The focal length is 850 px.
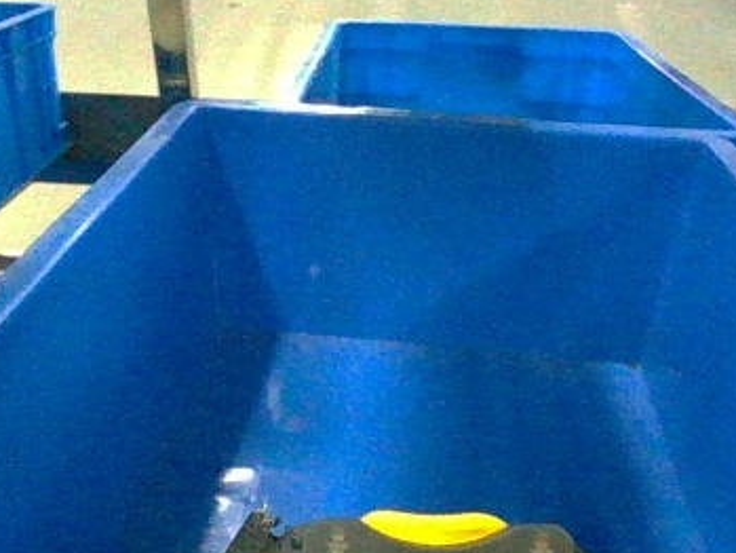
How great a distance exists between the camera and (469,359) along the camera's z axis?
0.608 meters

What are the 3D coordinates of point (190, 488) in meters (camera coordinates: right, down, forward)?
(-0.104, 0.125, 0.481)

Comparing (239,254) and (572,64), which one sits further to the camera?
(572,64)

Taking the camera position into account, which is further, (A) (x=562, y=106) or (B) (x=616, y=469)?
(A) (x=562, y=106)

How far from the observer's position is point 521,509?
481 mm

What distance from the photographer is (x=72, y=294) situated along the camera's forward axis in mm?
366

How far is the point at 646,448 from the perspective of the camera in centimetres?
53.3

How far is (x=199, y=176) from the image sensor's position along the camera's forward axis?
55.6 centimetres

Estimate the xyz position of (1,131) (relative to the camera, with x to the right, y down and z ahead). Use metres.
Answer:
(-0.367, -0.144, 0.838)

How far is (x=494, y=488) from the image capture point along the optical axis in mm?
496

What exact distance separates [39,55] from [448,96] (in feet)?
1.493

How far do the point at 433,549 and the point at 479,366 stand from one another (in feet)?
1.697

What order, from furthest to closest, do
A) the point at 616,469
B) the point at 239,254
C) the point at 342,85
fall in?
the point at 342,85 → the point at 239,254 → the point at 616,469

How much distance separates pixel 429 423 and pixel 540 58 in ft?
1.863

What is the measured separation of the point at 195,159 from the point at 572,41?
0.571 meters

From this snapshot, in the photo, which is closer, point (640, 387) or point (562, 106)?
point (640, 387)

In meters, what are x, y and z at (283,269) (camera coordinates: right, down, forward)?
(-0.060, -0.004, 0.603)

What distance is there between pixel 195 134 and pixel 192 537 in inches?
10.05

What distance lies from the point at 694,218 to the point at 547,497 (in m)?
0.198

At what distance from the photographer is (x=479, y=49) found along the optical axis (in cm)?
97.0

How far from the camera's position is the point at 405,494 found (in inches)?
19.21

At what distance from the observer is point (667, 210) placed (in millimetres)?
561

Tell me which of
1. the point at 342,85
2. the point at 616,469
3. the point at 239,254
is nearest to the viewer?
the point at 616,469
